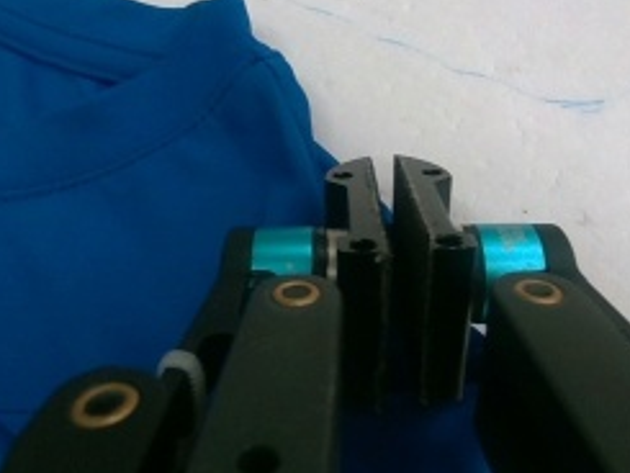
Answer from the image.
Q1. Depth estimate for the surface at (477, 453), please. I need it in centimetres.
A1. That's 8.7 centimetres.

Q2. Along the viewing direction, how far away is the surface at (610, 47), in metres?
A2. Roughly 0.131 metres from the viewpoint.

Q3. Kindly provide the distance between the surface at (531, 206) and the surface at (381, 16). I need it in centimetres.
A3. Roughly 5.9 centimetres.

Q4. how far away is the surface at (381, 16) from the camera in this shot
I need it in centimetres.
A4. 13.5 centimetres or so.

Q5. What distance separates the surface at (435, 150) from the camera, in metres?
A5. Estimated at 0.122 metres.

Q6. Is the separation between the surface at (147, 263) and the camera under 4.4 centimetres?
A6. No

